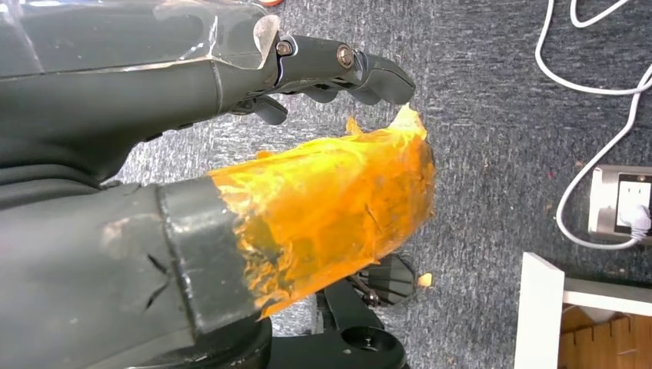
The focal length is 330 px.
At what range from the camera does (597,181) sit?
0.528 m

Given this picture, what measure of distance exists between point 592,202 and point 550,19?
1.043ft

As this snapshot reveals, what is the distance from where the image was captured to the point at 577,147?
54.2cm

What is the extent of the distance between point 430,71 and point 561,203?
32.6 centimetres

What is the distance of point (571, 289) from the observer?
0.451 m

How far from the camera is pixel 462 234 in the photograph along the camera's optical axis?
60.7 cm

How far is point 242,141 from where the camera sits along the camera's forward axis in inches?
31.21

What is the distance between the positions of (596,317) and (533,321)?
112 millimetres

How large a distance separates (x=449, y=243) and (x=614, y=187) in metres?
0.268

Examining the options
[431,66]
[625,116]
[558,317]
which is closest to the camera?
[558,317]

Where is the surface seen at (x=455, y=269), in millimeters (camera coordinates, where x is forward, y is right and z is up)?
(610, 237, -160)

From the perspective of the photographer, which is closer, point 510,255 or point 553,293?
point 553,293

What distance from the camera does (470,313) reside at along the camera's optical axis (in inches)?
23.55

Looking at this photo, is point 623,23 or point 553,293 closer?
point 553,293

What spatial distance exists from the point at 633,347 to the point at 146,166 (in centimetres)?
106.6

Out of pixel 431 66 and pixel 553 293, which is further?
pixel 431 66

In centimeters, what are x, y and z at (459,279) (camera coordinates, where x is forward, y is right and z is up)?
(60.6, 24.3, -17.8)

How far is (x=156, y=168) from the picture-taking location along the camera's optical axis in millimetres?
872

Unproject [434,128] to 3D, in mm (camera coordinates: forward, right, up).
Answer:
(635, 206, 103)

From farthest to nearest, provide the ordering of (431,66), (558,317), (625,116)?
(431,66) → (625,116) → (558,317)

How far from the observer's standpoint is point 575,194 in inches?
21.25

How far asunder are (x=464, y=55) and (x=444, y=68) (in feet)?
0.134

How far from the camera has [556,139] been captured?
0.553 m
